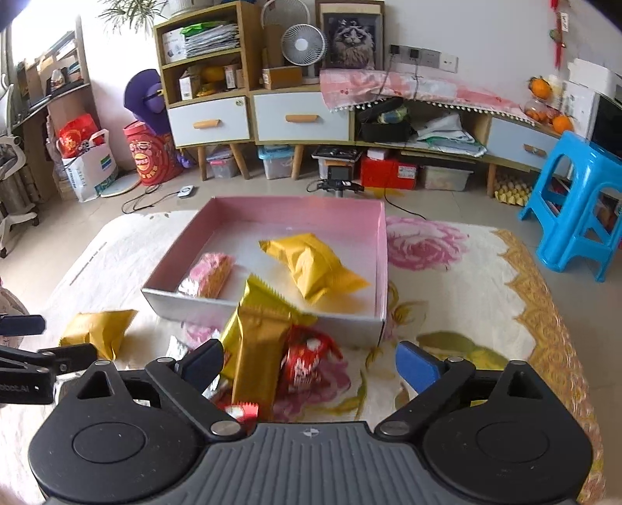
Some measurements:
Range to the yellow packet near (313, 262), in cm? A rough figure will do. 28
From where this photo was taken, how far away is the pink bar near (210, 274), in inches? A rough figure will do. 12
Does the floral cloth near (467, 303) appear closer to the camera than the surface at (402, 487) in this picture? No.
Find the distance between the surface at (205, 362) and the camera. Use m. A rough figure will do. 0.11
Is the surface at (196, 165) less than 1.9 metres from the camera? Yes.
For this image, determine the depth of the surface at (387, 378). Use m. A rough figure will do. 0.24
